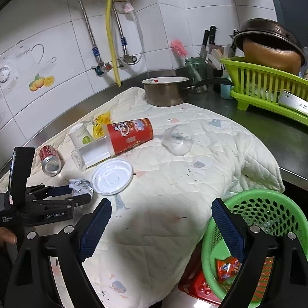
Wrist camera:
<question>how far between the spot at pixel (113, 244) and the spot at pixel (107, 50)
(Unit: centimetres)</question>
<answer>66.1cm</answer>
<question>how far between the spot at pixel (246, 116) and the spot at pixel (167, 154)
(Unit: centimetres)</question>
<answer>30.9cm</answer>
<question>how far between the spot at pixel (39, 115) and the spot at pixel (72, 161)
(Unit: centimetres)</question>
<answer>23.0cm</answer>
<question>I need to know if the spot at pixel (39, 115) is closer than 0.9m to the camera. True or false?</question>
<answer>true</answer>
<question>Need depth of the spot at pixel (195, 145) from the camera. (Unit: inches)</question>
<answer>12.8in</answer>
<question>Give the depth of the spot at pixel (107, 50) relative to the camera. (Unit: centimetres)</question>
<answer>47.9cm</answer>
